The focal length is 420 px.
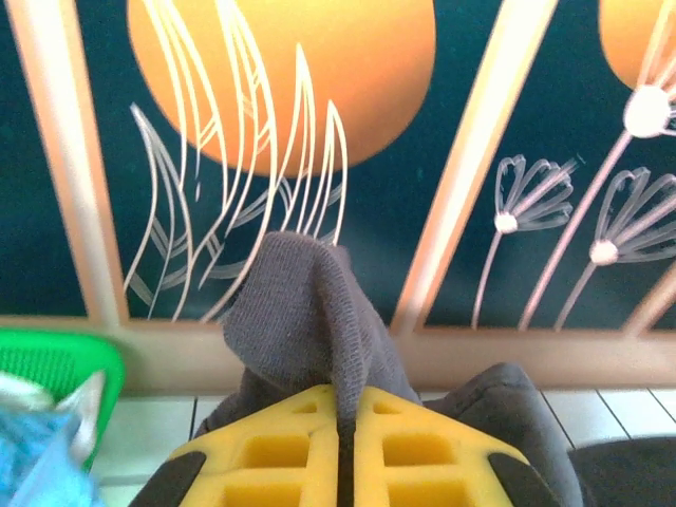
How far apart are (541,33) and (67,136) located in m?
0.393

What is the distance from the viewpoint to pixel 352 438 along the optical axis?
71 mm

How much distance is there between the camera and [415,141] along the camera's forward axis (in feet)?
1.241

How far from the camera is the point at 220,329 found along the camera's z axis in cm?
48.4

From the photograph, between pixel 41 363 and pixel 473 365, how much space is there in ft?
1.772

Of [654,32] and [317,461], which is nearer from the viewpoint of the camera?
[317,461]

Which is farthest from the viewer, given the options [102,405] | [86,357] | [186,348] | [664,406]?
[664,406]

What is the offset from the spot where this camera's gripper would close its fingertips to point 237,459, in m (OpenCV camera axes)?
(-0.016, -0.003, -0.031)

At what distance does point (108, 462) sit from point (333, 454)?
495 millimetres

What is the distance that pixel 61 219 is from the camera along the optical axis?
379 mm

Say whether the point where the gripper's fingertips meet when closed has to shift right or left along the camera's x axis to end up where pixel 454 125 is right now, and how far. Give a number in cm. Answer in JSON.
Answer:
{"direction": "right", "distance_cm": 10.5}

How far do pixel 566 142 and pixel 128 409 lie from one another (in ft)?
1.849

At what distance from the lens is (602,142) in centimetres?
40.3

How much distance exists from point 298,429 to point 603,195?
18.97 inches

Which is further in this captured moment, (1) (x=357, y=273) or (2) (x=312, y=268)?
(1) (x=357, y=273)

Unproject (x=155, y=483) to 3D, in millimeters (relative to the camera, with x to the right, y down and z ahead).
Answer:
(-25, 31, 57)

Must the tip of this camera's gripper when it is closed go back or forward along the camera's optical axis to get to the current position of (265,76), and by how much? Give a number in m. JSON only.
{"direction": "forward", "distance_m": 0.234}

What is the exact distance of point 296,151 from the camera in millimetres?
369

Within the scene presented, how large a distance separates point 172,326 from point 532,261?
0.424 metres

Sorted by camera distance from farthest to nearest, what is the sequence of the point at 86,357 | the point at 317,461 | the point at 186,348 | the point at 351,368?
1. the point at 186,348
2. the point at 86,357
3. the point at 351,368
4. the point at 317,461

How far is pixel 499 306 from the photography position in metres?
0.528

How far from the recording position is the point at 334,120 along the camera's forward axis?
357 millimetres

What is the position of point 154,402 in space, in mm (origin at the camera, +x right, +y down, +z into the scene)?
(-223, 181, 510)

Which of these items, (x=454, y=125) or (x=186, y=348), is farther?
(x=186, y=348)

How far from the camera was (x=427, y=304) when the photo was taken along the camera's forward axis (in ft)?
1.669

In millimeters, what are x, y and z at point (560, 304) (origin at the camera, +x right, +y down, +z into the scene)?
(293, 64, 543)

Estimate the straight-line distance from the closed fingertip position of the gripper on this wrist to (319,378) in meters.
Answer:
0.011
